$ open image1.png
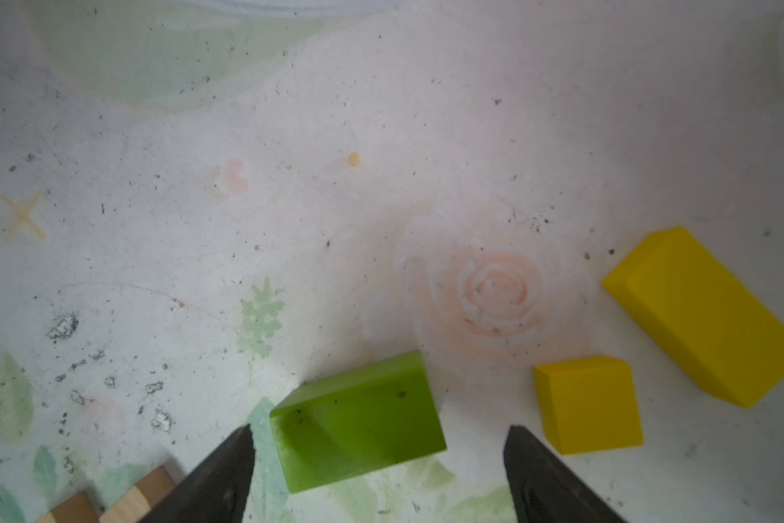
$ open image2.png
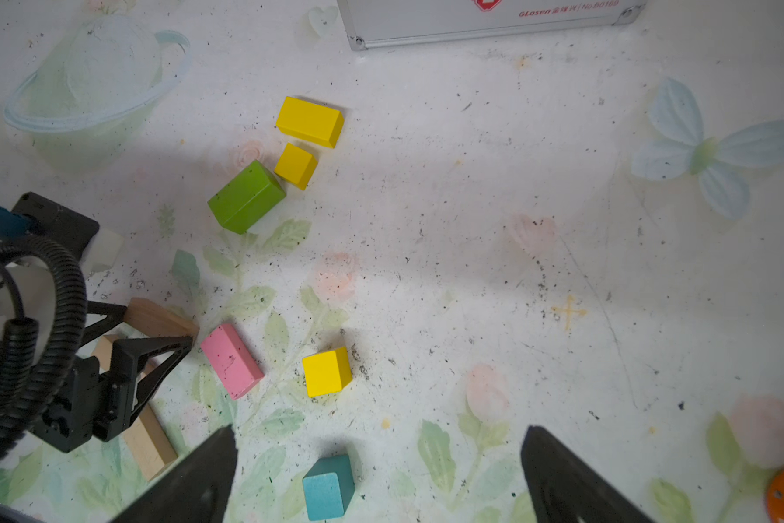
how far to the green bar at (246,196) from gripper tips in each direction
left 0.119 metres, up 0.028 metres, forward 0.209 metres

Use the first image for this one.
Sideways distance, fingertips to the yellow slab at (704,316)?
right 0.121 metres

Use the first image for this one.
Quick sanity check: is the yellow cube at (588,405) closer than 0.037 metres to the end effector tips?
no

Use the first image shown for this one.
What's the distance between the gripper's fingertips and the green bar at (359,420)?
around 0.015 metres

